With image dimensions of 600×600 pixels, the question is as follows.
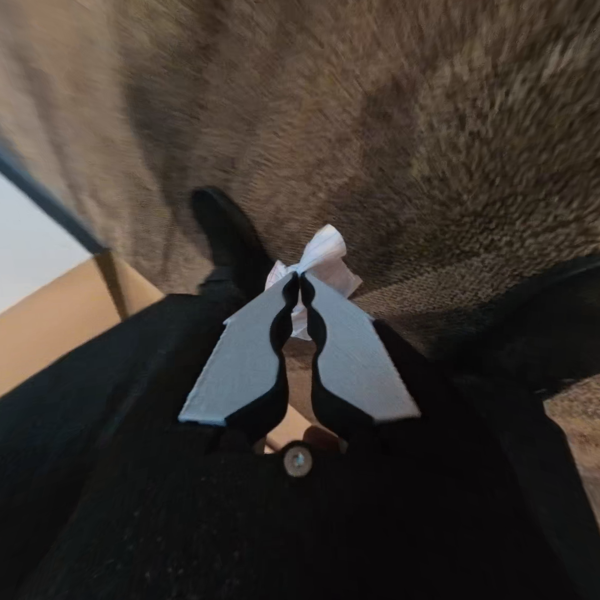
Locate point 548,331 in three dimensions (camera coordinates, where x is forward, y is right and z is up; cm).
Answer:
(24.8, 24.5, -3.1)

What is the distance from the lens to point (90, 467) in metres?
0.195

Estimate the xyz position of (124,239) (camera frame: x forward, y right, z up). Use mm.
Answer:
(864, -604, 208)

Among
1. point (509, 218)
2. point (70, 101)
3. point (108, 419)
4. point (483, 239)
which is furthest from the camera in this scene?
point (70, 101)

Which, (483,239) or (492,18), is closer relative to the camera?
(492,18)

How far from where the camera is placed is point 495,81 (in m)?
0.184

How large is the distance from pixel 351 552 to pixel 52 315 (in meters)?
1.435

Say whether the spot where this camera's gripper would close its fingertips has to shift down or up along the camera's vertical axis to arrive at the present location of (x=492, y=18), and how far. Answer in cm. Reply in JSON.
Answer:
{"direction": "up", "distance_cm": 17.1}

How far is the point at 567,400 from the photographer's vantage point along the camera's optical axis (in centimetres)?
35.1

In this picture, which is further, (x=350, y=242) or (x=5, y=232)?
(x=5, y=232)

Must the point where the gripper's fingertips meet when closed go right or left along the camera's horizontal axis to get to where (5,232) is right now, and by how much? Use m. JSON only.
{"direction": "left", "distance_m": 1.051}

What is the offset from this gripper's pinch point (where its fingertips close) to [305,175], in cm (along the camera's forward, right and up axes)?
(17.5, 0.7, 14.8)

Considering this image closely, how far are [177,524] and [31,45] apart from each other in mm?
734

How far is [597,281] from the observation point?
22.2 cm

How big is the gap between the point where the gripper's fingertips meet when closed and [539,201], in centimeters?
23.3

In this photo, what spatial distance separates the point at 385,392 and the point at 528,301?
0.304 meters

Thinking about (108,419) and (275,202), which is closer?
(108,419)

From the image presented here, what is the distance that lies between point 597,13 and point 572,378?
0.280 meters

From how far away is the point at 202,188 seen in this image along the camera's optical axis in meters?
0.444

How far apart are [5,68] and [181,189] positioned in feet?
1.466

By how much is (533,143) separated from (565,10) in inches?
2.88

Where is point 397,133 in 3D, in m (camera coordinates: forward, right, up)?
(0.239, 0.093, 0.158)

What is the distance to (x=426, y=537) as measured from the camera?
4.2cm

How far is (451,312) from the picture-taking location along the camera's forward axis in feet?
1.181

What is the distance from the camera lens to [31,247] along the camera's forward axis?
926 millimetres

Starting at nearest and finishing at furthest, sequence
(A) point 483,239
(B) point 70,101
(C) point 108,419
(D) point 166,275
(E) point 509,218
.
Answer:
(C) point 108,419, (E) point 509,218, (A) point 483,239, (B) point 70,101, (D) point 166,275

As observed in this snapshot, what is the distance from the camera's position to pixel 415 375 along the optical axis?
75mm
